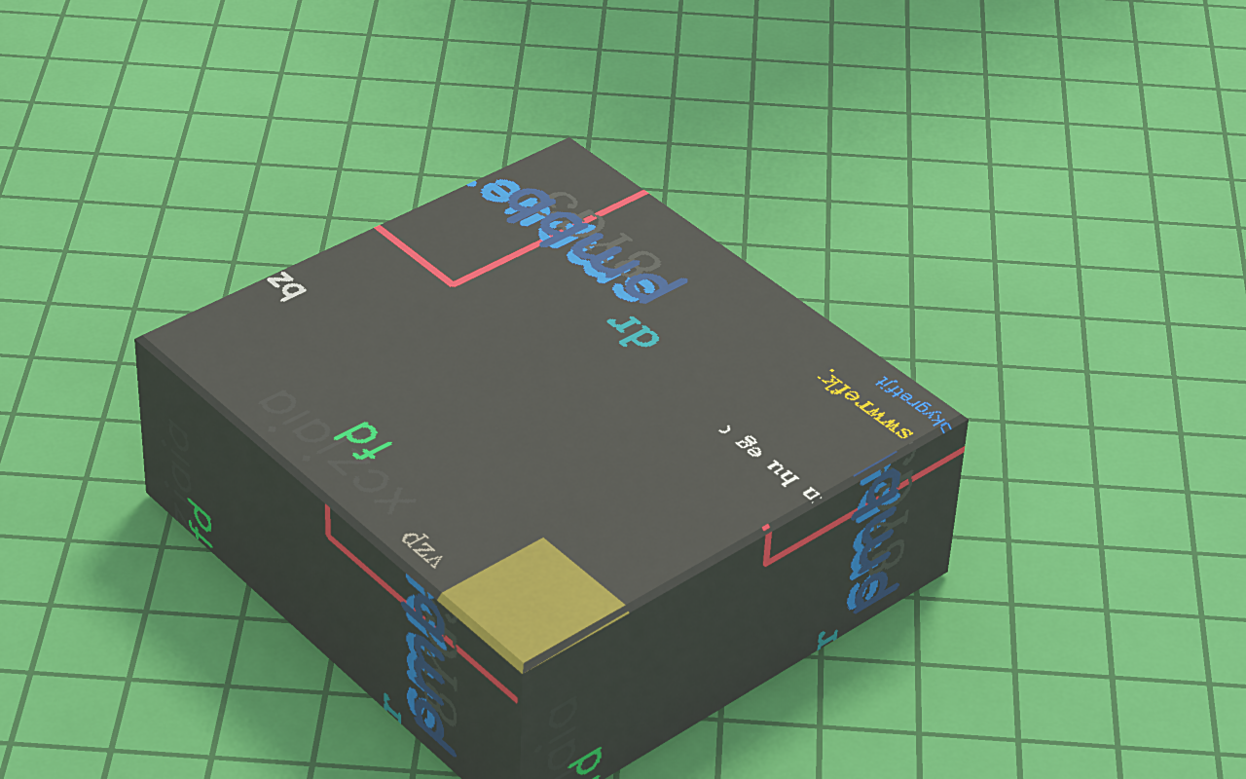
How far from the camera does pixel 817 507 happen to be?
42.5cm

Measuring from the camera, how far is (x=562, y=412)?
43.6 centimetres

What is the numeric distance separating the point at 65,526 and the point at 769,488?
0.104 metres

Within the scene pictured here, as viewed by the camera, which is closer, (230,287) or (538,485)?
(538,485)

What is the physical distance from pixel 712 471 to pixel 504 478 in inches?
1.08

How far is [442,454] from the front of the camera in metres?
0.428

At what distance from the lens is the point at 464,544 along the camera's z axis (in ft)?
1.361

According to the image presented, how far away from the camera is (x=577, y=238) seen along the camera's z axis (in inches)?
18.36

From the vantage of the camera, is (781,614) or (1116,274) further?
(1116,274)

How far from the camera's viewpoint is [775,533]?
421 millimetres

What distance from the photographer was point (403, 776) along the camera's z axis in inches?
16.69

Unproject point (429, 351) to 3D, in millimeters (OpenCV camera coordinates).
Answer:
(-27, -5, 445)

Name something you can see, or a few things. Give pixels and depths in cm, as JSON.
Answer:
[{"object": "box", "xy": [548, 466], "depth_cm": 42.7}]

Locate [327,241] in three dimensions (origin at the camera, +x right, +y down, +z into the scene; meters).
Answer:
(-0.047, -0.023, 0.513)

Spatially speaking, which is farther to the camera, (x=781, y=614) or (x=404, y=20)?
(x=404, y=20)

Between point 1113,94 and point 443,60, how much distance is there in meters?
0.115

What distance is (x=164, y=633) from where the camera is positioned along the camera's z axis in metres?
0.443

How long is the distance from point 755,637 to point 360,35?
0.559ft
